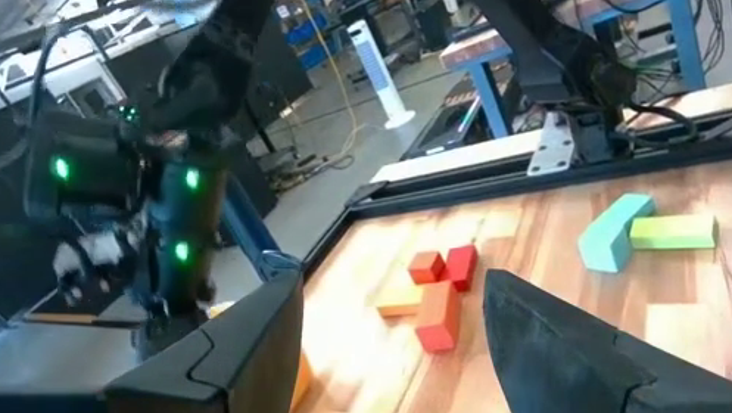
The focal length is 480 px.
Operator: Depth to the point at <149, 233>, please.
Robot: From the viewpoint of this photo, the point at <149, 233> is 35.1 cm away.
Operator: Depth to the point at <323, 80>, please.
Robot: From the viewpoint of this photo, the point at <323, 80> is 511.1 cm away.
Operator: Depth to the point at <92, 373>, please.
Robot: From the viewpoint of this photo, the point at <92, 373> is 271.5 cm away.
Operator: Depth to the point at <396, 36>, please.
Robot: From the viewpoint of this photo, the point at <396, 36> is 519.1 cm away.
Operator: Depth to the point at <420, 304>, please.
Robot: From the viewpoint of this photo, the point at <420, 304> is 45.4 cm away.
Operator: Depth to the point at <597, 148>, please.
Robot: From the viewpoint of this photo, the point at <597, 148> is 53.6 cm away.
